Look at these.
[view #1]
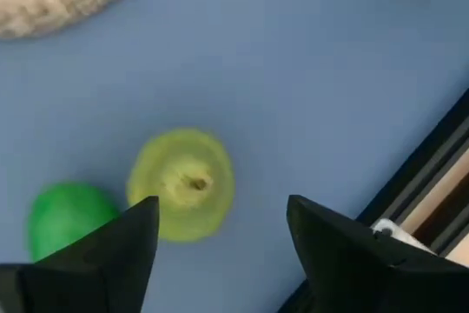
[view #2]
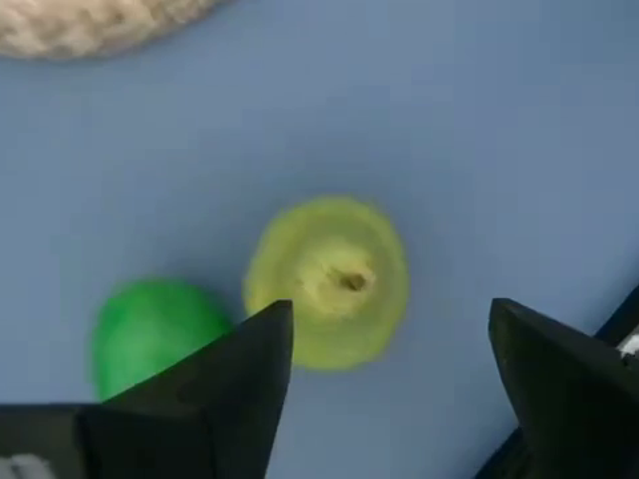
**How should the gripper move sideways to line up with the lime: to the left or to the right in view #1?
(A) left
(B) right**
A

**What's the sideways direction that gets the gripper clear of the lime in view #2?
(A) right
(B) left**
A

